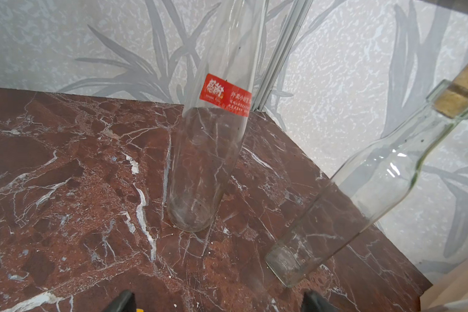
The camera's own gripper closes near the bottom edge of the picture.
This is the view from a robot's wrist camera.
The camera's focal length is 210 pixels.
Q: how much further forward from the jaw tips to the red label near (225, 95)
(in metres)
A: 0.130 metres
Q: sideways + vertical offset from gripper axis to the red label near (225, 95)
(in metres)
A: Right 0.004 metres, up 0.069 metres
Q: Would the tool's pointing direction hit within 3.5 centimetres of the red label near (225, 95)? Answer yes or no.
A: No
